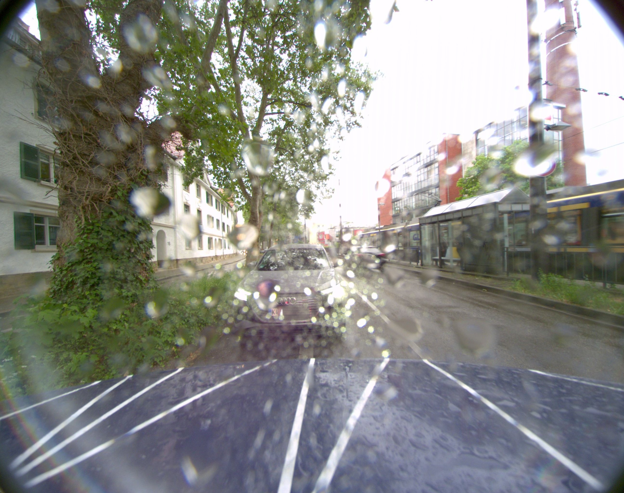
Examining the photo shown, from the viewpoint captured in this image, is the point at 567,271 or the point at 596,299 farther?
the point at 567,271

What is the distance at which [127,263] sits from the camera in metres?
3.15

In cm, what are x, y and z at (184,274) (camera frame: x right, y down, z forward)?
(-944, 188, 1607)

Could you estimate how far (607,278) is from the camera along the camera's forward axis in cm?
514

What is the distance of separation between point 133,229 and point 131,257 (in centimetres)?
42

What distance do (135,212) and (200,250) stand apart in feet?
79.3

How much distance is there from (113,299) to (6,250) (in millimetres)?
10811

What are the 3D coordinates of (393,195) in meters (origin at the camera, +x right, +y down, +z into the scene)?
(16.89, -11.16, 46.02)

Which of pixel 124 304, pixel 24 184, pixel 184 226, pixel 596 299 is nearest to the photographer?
pixel 124 304

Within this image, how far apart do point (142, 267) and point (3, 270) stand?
34.4 ft

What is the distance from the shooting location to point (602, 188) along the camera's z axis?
23.2 feet

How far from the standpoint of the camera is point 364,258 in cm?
1032

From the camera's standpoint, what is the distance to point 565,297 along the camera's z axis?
4.96 m

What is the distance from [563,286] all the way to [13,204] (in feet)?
60.6

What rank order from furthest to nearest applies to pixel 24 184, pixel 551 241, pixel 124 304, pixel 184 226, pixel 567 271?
pixel 184 226
pixel 24 184
pixel 551 241
pixel 567 271
pixel 124 304

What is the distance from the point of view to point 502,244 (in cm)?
824

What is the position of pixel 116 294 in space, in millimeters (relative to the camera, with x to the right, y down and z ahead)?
(-2707, 621, 3010)

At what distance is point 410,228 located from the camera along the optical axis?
17024mm

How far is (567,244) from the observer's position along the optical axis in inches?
307

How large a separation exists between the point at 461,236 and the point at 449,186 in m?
29.2

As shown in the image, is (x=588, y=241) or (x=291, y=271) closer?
(x=291, y=271)

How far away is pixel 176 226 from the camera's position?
19956mm

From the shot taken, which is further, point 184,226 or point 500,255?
point 184,226
